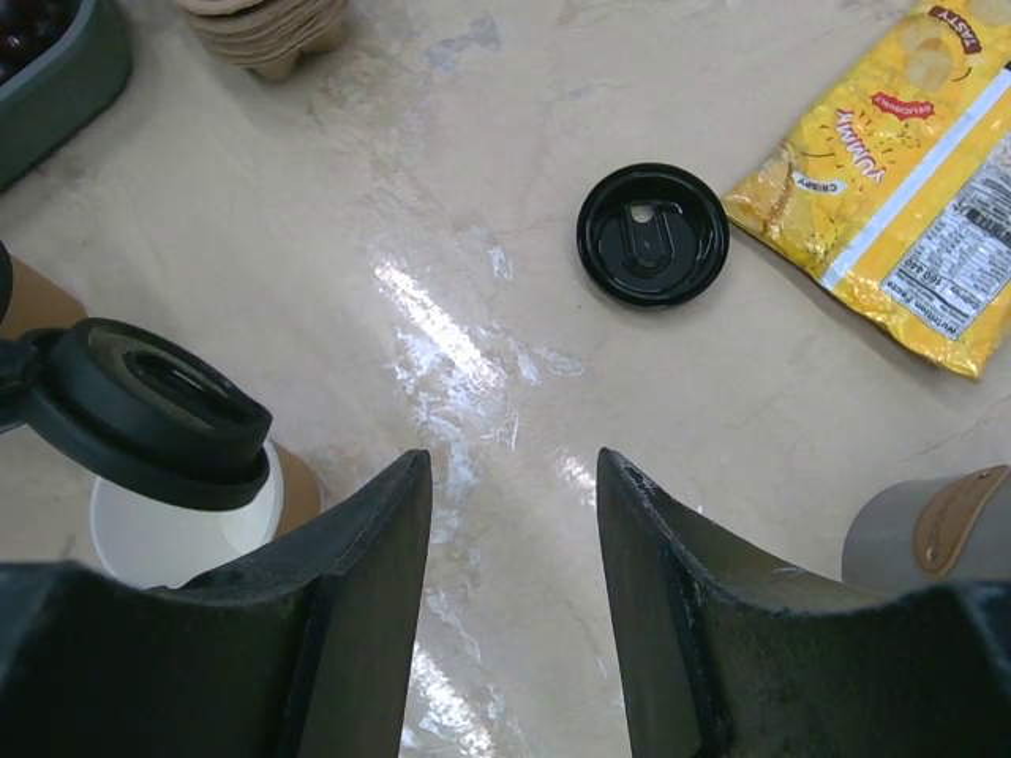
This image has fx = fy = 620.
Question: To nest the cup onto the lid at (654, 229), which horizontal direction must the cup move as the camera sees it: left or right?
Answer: right

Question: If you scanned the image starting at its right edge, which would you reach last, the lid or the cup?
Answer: the cup

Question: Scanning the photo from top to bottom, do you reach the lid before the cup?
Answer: yes

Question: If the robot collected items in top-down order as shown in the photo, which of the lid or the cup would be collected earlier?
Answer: the lid

